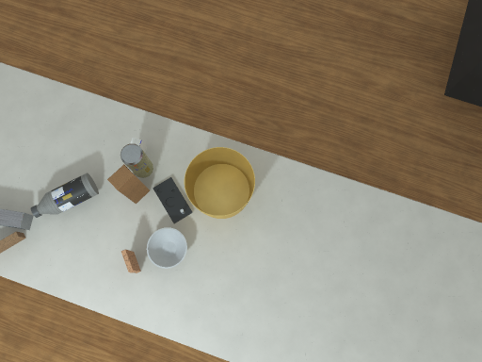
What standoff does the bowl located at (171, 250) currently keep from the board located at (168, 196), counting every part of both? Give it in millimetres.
28
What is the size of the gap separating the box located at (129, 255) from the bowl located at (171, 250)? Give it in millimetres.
35
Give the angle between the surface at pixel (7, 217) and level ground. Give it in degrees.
0
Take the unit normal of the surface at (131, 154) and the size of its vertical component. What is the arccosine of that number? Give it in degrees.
0
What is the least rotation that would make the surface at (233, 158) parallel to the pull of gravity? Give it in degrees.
5
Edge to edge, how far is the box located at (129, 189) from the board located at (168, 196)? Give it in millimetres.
10
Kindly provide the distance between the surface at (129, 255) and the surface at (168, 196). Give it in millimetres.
181
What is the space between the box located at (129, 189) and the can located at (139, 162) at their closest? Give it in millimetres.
10
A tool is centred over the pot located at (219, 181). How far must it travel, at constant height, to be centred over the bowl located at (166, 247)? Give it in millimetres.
199
